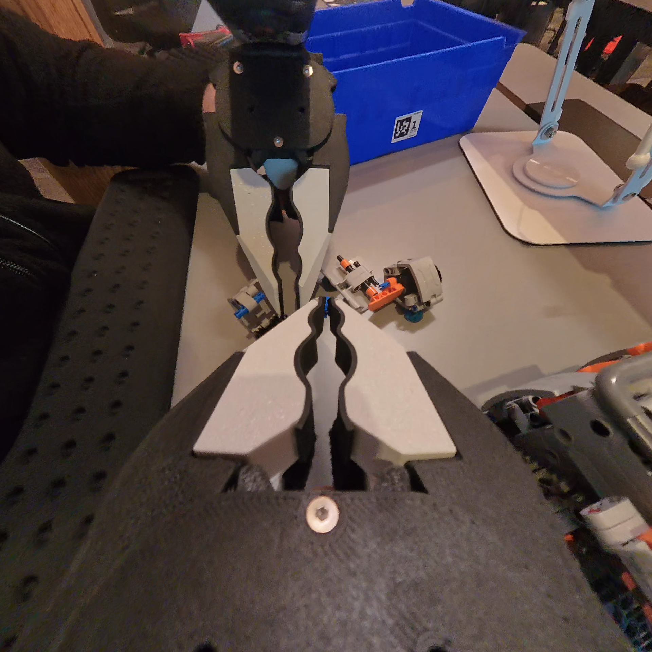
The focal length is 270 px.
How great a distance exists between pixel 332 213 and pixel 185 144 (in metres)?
0.216

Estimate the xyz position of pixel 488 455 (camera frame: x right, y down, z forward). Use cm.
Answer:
(3.8, 3.0, 6.3)

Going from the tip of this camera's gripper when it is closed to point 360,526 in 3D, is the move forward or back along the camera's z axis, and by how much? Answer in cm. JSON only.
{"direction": "back", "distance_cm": 10.4}

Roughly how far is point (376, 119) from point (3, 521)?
0.458m

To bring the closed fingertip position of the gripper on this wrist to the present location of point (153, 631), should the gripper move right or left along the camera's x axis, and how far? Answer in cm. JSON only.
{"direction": "left", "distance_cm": 2.4}

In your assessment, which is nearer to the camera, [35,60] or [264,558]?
[264,558]

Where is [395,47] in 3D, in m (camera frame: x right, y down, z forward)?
(0.113, -0.452, 0.444)

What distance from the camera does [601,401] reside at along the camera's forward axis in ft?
0.305

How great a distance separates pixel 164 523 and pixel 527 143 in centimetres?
53.4

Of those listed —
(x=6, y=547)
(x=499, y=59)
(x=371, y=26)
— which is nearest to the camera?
(x=6, y=547)

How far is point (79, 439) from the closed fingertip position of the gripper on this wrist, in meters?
0.180

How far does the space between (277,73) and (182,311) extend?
0.624ft

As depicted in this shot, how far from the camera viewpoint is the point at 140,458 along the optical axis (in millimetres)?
62

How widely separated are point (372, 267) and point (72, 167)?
69.3cm

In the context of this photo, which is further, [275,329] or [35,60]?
[35,60]

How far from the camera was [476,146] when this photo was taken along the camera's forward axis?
0.377m

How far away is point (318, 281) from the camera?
10.31 inches

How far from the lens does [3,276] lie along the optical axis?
18.3 cm

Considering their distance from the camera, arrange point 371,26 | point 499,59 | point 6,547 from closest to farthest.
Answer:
1. point 6,547
2. point 499,59
3. point 371,26

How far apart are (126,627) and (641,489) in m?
0.136

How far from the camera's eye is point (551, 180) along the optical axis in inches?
12.63

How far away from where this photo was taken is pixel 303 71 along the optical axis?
164 millimetres

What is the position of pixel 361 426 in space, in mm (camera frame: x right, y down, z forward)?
(9, 25, 69)

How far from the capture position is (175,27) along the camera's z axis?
159.0 centimetres

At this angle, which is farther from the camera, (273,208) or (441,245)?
(441,245)

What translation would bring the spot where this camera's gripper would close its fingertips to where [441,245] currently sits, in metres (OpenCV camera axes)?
(0.120, -0.069, 0.133)

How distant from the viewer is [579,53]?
1768mm
